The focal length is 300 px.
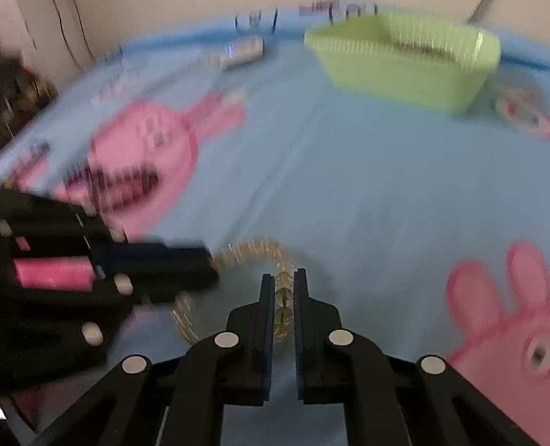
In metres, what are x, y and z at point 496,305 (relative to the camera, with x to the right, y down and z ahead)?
(0.101, 0.039, 0.105)

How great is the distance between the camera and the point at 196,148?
231 mm

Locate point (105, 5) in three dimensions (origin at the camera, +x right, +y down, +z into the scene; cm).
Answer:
(-41.6, -51.4, 48.2)

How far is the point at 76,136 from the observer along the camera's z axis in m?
0.33

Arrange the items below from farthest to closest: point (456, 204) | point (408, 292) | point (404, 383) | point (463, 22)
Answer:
point (463, 22), point (456, 204), point (408, 292), point (404, 383)

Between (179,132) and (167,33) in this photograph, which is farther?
(167,33)

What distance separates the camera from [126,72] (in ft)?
1.56

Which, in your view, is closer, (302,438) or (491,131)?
(302,438)

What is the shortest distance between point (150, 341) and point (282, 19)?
433mm

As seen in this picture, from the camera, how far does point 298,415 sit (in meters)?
0.10

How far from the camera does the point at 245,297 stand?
0.455 feet

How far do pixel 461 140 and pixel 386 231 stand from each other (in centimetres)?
10.6

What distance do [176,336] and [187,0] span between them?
568 millimetres

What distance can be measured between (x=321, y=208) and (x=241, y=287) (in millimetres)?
62

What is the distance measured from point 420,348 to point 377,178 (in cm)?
10.3

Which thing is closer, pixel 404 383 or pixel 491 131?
pixel 404 383

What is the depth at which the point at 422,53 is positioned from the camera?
27.8cm

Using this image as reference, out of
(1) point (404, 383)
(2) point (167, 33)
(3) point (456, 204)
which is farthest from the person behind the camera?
(2) point (167, 33)

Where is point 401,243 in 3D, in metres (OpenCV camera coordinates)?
(0.063, 0.011, 0.139)

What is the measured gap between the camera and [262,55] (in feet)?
1.14

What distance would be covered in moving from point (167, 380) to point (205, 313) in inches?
2.72

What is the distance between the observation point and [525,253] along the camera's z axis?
0.377 ft

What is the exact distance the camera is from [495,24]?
0.826 feet
